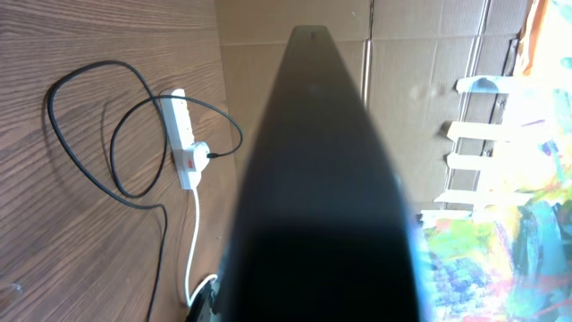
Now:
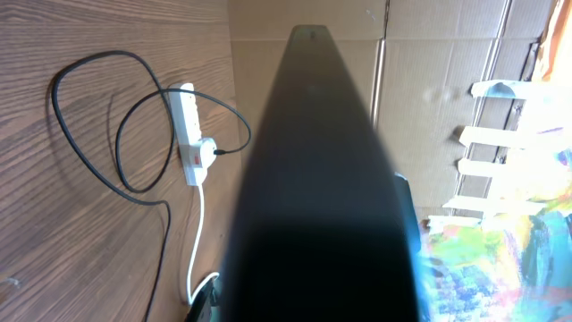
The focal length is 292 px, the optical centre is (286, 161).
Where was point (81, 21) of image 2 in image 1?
[73, 33]
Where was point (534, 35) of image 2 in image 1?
[513, 31]
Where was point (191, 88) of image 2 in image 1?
[182, 93]
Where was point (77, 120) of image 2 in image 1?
[72, 129]
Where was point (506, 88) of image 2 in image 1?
[489, 84]
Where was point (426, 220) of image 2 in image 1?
[419, 215]
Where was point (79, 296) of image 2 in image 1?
[79, 300]
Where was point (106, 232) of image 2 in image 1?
[104, 237]
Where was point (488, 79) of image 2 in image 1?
[472, 75]
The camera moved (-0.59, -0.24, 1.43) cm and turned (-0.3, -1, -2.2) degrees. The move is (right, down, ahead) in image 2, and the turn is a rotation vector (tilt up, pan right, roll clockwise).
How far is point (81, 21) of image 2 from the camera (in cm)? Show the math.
Same point in image 1: (73, 33)
Lens distortion: small
Without the rotation = (73, 33) rotated by (0.3, 1, 2.2) degrees = (85, 25)
Shift in x = 85 − 81 = 4 px, too small to triangulate
Depth by eye ≈ 32.5 cm
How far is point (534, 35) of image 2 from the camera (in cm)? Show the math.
Same point in image 1: (513, 31)
Lens distortion: small
Without the rotation = (513, 31) rotated by (0.3, 1, 2.2) degrees = (527, 36)
Shift in x = 527 − 534 = -7 px, too small to triangulate
Depth by eye ≈ 76.1 cm
